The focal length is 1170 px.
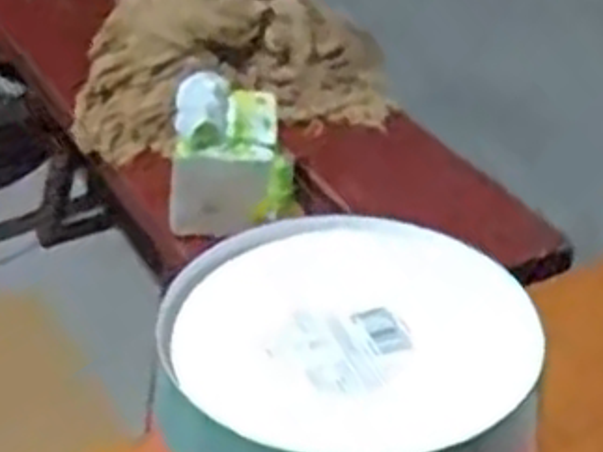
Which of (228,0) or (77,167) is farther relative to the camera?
(77,167)

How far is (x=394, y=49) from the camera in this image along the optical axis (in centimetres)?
159.1

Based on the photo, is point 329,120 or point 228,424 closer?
point 228,424

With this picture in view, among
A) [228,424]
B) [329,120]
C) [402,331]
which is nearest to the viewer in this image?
[228,424]

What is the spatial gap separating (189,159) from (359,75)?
0.324m

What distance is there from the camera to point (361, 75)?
1.280 m

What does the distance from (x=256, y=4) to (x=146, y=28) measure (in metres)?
0.121

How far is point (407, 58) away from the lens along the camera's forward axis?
1.601 m

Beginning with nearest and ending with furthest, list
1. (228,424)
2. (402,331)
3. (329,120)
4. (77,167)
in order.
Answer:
(228,424) < (402,331) < (329,120) < (77,167)

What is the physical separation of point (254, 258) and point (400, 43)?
46.90 inches

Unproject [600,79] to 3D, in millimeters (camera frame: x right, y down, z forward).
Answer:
(409, -201, 1590)

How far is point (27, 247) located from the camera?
73.70 inches

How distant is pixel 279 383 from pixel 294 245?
0.071 meters

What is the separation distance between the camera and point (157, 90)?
3.792 feet

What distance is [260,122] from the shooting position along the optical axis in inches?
41.33

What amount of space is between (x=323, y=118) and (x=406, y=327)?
813mm

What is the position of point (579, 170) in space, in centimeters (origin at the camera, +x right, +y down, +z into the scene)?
(39.6, -7.9, 165.9)

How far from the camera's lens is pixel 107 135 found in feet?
3.808

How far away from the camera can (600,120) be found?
1622 mm

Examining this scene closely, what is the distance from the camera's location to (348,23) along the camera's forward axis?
1257 millimetres

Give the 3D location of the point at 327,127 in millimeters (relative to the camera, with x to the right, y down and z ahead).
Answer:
(27, -103, 1221)

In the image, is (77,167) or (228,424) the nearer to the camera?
(228,424)

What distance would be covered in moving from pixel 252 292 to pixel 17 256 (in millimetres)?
1514
